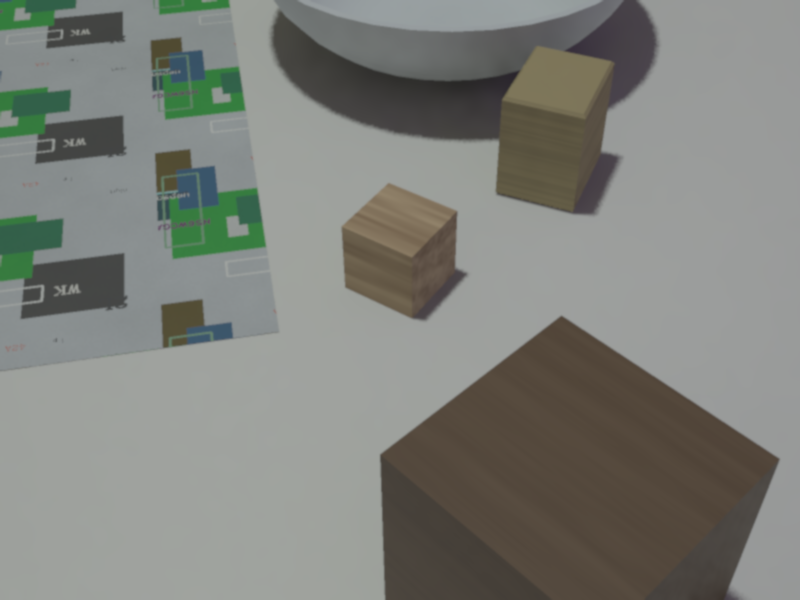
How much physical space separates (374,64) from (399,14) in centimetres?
7.0

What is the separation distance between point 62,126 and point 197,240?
89mm

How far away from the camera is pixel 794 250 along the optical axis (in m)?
0.35

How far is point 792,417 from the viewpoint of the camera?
0.30 m

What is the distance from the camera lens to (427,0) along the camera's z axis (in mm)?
458

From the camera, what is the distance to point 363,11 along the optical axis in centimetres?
45.1

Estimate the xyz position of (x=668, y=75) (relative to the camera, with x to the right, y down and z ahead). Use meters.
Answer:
(0.107, -0.089, 0.422)

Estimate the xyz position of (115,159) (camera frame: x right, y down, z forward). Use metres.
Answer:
(-0.103, -0.051, 0.384)

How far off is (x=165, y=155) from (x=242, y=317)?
91 millimetres

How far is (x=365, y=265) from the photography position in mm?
322

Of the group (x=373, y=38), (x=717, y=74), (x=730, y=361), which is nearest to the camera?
(x=730, y=361)

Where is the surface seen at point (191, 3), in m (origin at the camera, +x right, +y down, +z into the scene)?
(-0.092, -0.130, 0.465)

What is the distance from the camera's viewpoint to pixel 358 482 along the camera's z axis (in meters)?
0.28

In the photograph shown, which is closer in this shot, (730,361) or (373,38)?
(730,361)

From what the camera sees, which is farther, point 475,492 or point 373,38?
point 373,38

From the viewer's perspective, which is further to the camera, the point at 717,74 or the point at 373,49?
the point at 717,74

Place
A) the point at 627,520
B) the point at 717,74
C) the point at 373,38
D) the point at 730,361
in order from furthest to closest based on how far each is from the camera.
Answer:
the point at 717,74
the point at 373,38
the point at 730,361
the point at 627,520

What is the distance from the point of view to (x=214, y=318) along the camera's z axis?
1.067ft

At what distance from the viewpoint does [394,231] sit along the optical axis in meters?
0.32

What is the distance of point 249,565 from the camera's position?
0.865 feet

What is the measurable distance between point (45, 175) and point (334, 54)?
128 mm

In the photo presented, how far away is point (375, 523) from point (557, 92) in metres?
0.15

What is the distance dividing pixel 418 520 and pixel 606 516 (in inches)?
1.53
